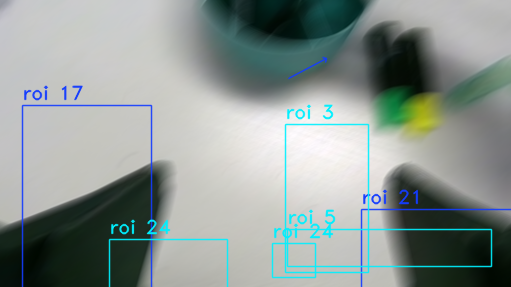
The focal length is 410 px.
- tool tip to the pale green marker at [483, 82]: 338mm
